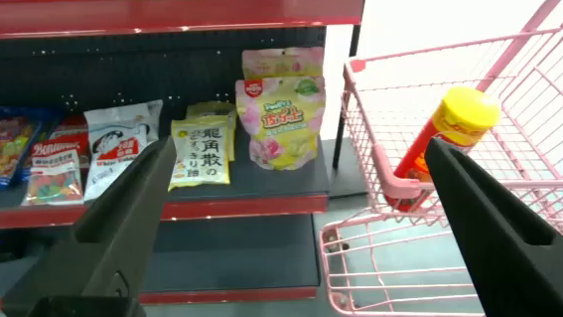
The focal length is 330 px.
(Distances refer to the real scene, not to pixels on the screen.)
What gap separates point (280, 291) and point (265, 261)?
0.312ft

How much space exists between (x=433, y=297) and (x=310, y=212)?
649 millimetres

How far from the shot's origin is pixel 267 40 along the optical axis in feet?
2.39

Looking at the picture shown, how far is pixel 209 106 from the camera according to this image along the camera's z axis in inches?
32.58

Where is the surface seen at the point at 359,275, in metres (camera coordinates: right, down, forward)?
(0.260, 0.391, 1.088)

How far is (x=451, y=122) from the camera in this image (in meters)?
0.39

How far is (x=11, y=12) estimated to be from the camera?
1.144 feet

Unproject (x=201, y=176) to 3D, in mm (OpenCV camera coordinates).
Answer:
(-171, 38, 684)

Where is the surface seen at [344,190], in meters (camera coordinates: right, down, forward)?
(0.247, 0.127, 1.305)

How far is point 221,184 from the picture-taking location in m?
0.69

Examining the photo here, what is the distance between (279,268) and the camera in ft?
3.19

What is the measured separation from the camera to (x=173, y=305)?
1.00 metres

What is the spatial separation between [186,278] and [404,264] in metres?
0.73

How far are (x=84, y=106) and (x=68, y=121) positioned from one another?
0.181ft

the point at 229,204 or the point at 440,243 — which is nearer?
the point at 229,204

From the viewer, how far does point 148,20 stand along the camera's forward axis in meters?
0.36

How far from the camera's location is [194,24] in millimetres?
365

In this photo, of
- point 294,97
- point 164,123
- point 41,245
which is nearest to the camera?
point 294,97

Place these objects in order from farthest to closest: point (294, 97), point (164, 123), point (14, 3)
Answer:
point (164, 123) → point (294, 97) → point (14, 3)

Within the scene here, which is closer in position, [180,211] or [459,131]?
[459,131]

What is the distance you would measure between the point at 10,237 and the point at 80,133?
0.57 m

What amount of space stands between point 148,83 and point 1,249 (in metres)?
0.74

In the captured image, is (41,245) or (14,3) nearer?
(14,3)
